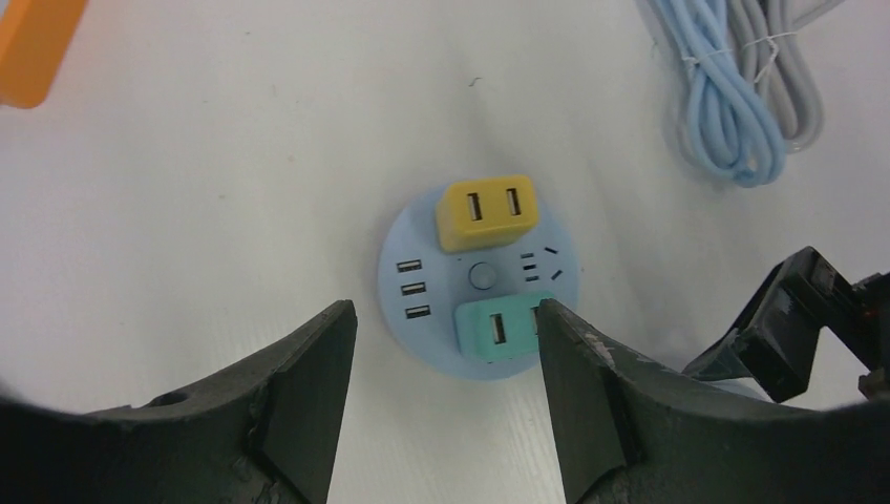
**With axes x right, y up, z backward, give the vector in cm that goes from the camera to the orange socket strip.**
(-21.4, 10.9, -23.7)

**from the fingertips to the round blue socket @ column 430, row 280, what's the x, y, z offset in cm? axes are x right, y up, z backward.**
(-1.0, 0.4, -10.2)

